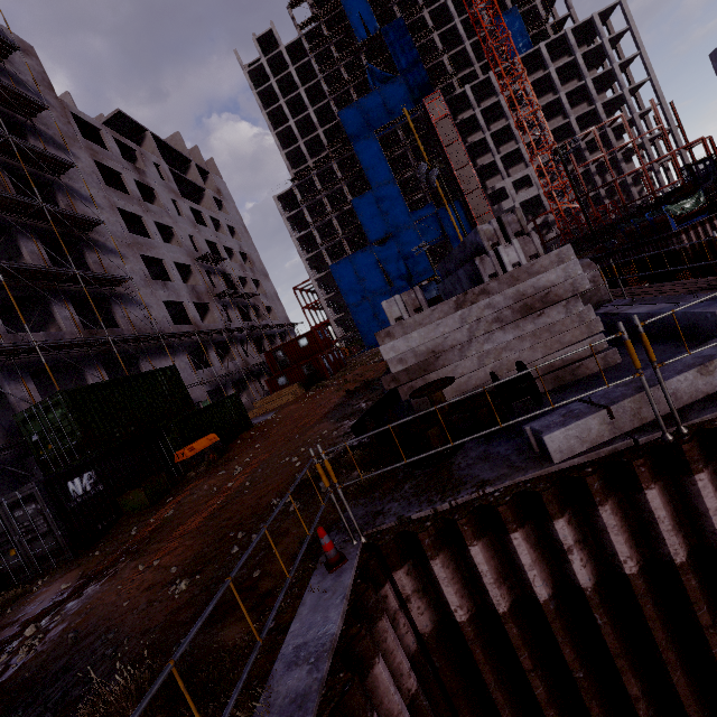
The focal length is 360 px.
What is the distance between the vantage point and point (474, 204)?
5647 cm

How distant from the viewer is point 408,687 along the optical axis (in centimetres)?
380

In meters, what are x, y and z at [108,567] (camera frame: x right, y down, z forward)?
(-6.23, 5.20, 8.91)

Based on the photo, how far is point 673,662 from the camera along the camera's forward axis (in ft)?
13.3

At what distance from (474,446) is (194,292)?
33246 mm

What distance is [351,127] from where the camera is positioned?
2463 inches

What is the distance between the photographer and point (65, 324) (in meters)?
19.8

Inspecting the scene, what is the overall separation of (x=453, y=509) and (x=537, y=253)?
503 cm

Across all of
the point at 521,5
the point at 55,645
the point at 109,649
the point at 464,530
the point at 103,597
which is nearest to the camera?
the point at 464,530

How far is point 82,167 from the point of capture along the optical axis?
26.4m

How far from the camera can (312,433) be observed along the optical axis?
493 inches

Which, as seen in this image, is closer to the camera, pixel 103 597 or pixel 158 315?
pixel 103 597

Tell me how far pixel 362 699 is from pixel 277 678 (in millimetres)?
843

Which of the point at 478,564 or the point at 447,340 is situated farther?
the point at 447,340

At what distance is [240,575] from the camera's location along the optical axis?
5293 mm

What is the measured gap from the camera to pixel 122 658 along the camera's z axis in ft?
15.0

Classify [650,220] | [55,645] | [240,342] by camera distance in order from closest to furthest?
[55,645]
[650,220]
[240,342]

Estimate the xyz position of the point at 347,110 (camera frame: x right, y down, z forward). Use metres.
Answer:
(-1.85, -43.13, 62.31)

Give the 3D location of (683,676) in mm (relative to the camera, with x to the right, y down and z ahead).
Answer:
(3716, 3627, 4094)

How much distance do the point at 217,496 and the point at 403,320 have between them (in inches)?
279

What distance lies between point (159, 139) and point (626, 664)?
173ft

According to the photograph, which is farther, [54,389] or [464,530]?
[54,389]

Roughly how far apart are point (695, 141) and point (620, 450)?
233ft
